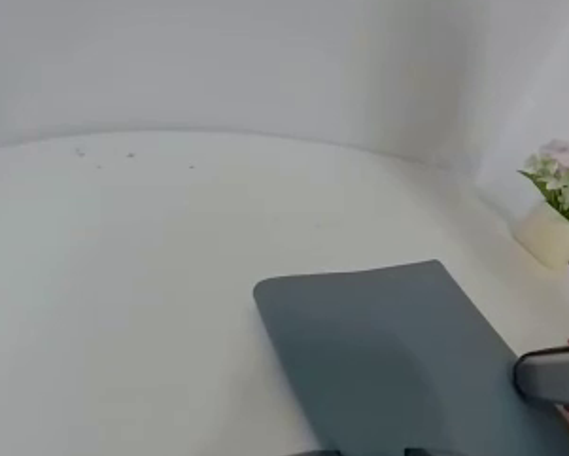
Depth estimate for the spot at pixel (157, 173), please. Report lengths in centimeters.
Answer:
~26.8cm.
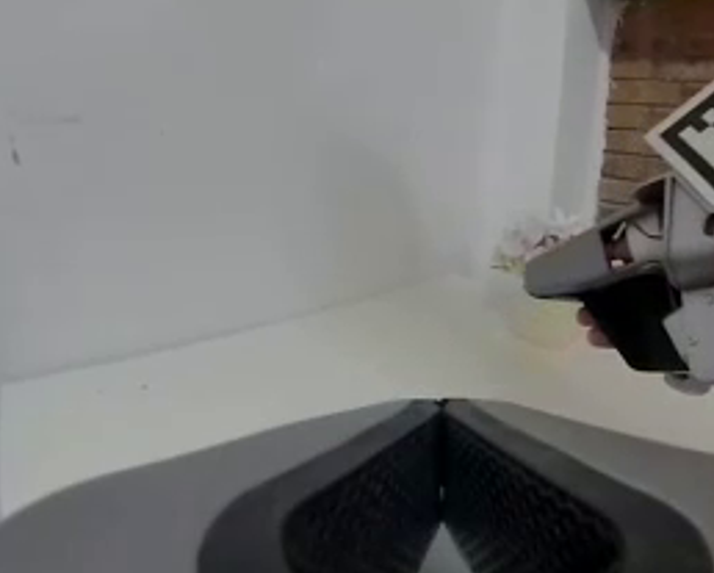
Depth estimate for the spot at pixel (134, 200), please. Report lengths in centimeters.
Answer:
~51.2cm.
